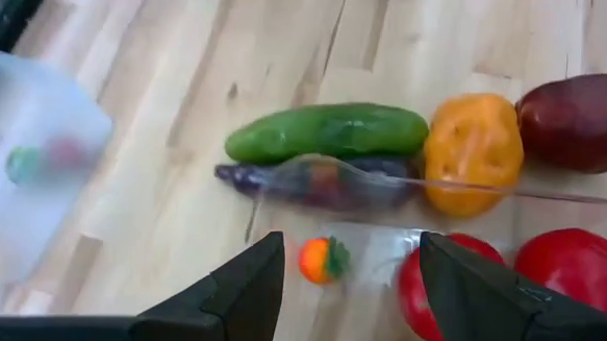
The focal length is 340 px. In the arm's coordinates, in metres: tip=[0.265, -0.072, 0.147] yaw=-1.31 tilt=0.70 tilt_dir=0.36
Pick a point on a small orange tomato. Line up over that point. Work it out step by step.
Small orange tomato: pixel (322, 260)
Going straight down, the gripper lands at: (353, 281)
Error right in the image: about -0.022 m
Error up in the image: about 0.012 m
Image right, in the arm's axes = (cos(yaw), sin(yaw)) = (cos(-1.31), sin(-1.31)) = (0.258, -0.966)
Image up, in the arm's axes = (-sin(yaw), cos(yaw)) = (0.966, 0.258)
Move = error right * image right + error up * image up = -0.022 * (0.258, -0.966) + 0.012 * (0.966, 0.258) = (0.006, 0.024) m
New position = tip + move = (0.265, -0.072) + (0.006, 0.024) = (0.271, -0.048) m
Length of the move = sqrt(0.006^2 + 0.024^2) = 0.025 m
Lined up already (within 0.02 m)? 0.025 >= 0.02, so no
